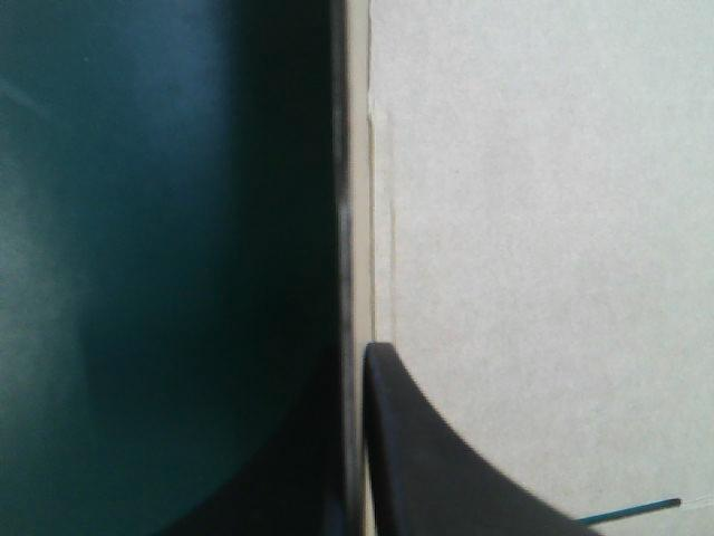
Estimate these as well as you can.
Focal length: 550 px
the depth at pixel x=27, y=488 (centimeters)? It's 14.1 centimeters away.
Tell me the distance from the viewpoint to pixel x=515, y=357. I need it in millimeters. That's 179 millimeters.
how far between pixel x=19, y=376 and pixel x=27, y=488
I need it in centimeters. Looks like 2.9 centimeters.
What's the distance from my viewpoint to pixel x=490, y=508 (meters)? It's roughly 0.062 meters from the lens.
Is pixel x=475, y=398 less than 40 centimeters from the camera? Yes
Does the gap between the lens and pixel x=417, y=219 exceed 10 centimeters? Yes
